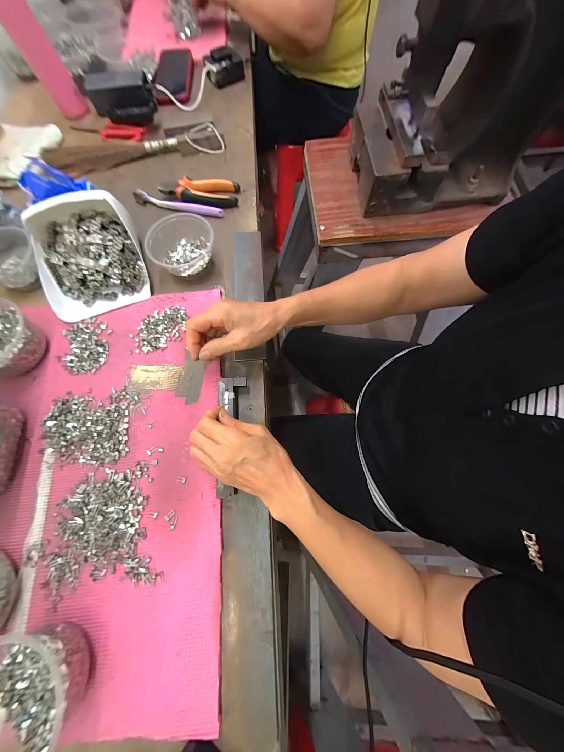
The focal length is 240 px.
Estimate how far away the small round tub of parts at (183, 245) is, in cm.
40.5
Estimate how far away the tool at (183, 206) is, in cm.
46.2
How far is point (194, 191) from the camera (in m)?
0.452
